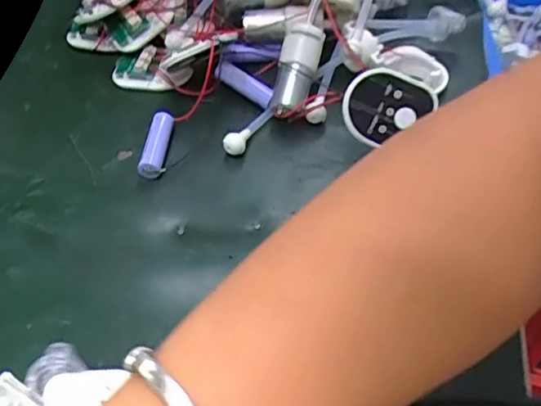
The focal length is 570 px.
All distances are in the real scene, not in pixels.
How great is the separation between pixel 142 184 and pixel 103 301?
8.7 cm

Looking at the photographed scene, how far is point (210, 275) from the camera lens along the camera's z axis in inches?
11.97

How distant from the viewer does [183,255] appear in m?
0.315

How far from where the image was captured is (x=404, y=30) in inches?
16.86

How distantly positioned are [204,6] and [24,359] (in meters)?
0.268

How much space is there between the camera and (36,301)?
305 mm

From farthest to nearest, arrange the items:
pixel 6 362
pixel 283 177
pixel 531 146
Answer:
pixel 283 177 → pixel 6 362 → pixel 531 146

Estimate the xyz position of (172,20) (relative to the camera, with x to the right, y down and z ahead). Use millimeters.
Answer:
(-75, -138, 432)

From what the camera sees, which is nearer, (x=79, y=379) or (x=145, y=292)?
(x=79, y=379)

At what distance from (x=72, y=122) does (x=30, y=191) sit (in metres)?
0.076

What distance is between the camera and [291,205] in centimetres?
34.6

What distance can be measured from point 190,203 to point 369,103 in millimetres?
128

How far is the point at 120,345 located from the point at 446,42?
32.3cm

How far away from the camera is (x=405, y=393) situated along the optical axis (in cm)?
16.9

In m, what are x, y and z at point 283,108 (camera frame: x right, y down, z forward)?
(0.008, -0.063, 0.378)

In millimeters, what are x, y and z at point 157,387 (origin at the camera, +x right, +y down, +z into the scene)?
(-30, 49, 151)

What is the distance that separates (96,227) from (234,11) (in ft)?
0.638

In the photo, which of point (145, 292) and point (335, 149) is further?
point (335, 149)

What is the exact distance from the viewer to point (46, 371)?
0.247 m

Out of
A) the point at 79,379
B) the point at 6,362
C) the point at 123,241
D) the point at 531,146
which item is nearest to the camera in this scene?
the point at 531,146

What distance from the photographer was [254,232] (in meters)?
0.335

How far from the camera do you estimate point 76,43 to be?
455 millimetres

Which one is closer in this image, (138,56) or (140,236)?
(140,236)
